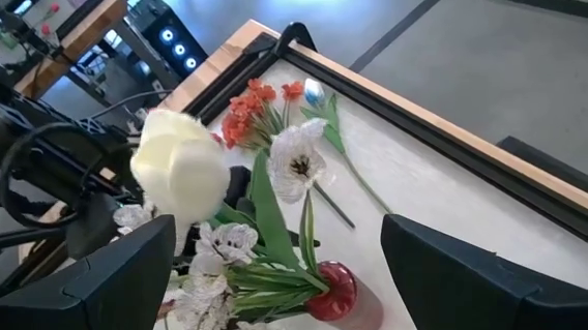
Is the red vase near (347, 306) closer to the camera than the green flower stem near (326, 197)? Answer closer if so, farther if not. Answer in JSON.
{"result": "closer"}
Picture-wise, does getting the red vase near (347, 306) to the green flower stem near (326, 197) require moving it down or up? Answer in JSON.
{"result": "up"}
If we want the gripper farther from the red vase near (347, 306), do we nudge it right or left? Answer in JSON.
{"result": "left"}
